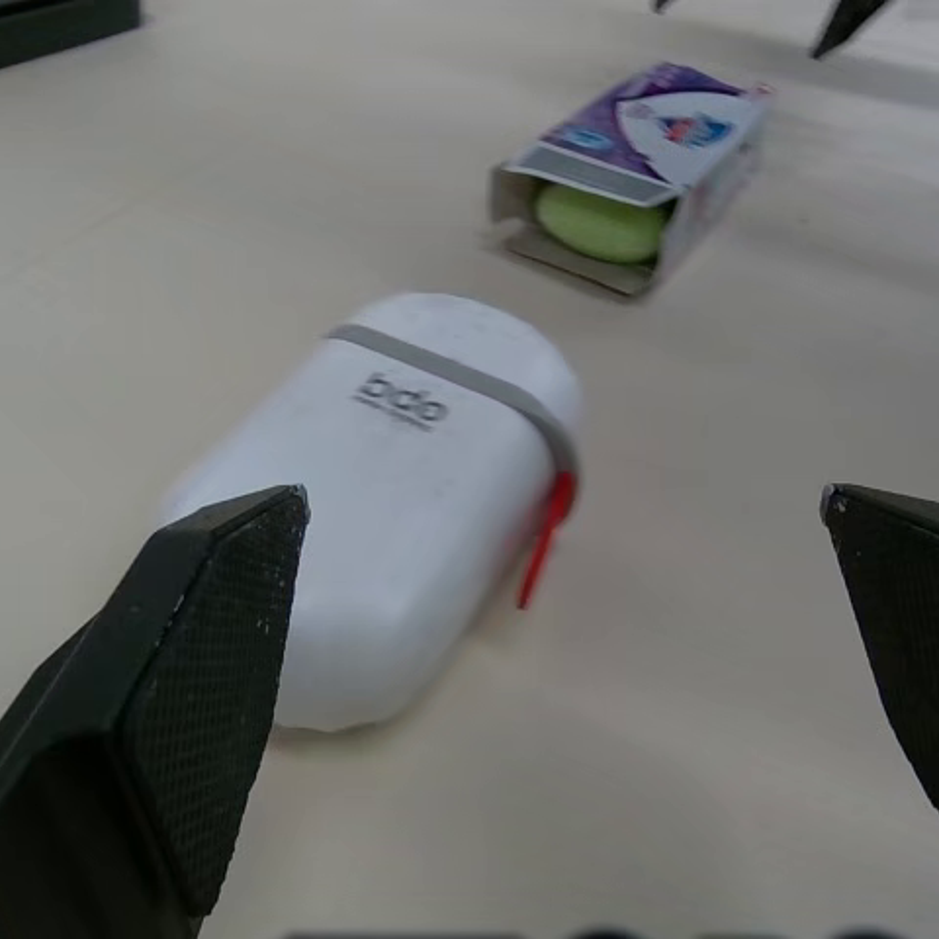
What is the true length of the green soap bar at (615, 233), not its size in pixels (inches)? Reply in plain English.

Around 1.8 inches long.

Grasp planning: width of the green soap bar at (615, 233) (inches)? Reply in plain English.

My estimate is 0.8 inches.

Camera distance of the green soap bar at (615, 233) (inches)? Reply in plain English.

It's roughly 10.4 inches from the lens.

